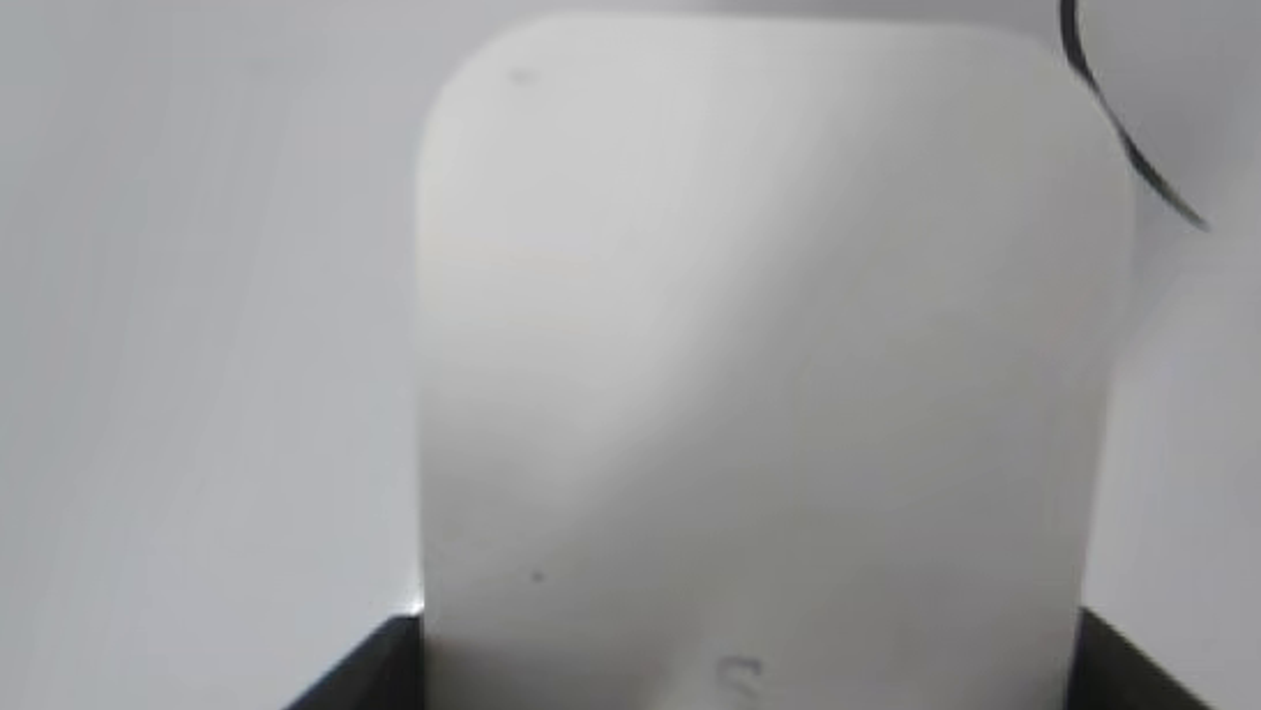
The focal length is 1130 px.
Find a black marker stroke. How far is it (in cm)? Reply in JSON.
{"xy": [1073, 8], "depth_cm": 21.2}
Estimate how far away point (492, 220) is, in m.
0.095
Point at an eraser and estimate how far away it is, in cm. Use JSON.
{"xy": [764, 515], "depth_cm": 9.9}
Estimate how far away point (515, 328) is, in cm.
9.7
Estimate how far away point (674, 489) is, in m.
0.099
